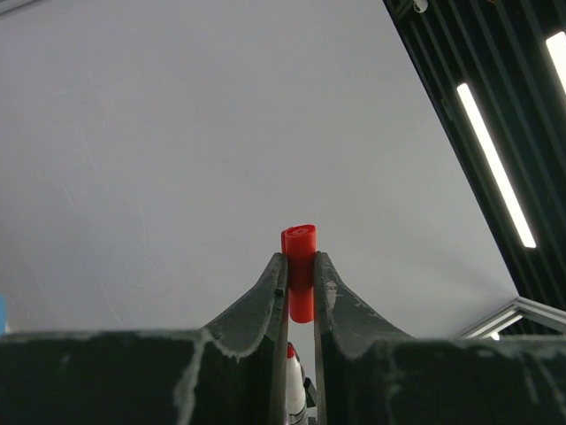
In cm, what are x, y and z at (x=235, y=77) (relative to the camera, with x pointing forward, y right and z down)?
(79.0, -9.6, -27.6)

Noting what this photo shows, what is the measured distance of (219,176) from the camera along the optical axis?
31.14 inches

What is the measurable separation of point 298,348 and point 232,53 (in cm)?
63.4

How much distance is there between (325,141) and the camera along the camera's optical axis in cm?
80.8

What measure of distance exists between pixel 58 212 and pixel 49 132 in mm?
155

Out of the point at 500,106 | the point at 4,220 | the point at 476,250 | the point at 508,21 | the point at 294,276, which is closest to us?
the point at 294,276

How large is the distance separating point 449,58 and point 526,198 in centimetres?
101.0

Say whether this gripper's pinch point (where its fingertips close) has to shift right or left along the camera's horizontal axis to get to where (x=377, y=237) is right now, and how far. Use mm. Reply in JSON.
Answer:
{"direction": "right", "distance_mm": 198}

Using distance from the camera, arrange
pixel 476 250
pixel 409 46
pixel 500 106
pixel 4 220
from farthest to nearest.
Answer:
pixel 409 46
pixel 500 106
pixel 476 250
pixel 4 220

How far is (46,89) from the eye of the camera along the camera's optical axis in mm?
759

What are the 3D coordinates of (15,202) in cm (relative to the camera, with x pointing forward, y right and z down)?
(75.7, -51.1, -1.9)

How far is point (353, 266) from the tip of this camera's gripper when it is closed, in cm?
69.1

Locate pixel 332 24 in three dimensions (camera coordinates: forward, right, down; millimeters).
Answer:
(805, 105, -399)

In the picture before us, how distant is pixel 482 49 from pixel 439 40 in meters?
0.346

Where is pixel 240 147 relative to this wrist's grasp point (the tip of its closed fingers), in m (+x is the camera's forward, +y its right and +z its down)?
(0.644, -0.092, -0.153)

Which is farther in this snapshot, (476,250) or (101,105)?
(476,250)

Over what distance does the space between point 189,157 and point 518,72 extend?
198.0cm

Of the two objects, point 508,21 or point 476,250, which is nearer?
point 476,250

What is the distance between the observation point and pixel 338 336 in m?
0.071

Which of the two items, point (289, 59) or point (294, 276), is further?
point (289, 59)

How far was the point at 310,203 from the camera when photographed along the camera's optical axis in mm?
807

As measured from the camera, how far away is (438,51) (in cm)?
240.5

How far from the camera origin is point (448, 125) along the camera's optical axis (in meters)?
2.651

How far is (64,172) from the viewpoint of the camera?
30.11 inches

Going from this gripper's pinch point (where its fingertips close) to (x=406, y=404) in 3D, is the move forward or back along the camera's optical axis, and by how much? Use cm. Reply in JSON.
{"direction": "back", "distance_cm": 11.8}

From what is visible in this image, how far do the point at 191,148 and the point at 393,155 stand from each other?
42.6 centimetres

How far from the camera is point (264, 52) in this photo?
79.4 cm
